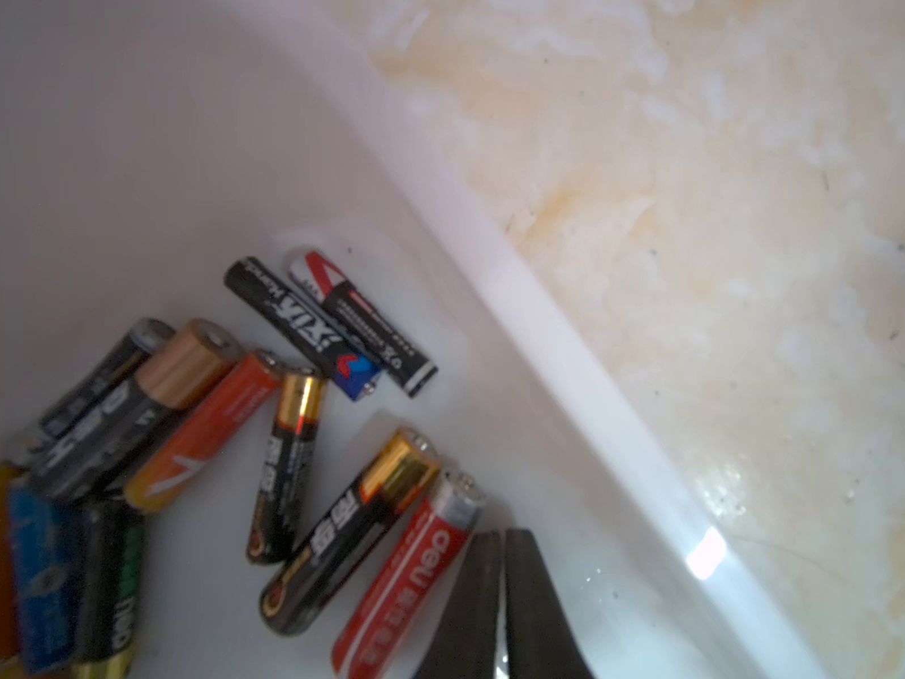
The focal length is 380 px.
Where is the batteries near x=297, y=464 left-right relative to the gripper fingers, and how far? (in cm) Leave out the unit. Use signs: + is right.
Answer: -4.8
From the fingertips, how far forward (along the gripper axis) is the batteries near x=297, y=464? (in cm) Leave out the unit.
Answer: 0.6
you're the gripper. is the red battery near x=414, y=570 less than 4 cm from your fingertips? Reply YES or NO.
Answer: YES
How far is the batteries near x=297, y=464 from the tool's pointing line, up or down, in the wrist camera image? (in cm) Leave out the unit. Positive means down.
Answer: -2.1
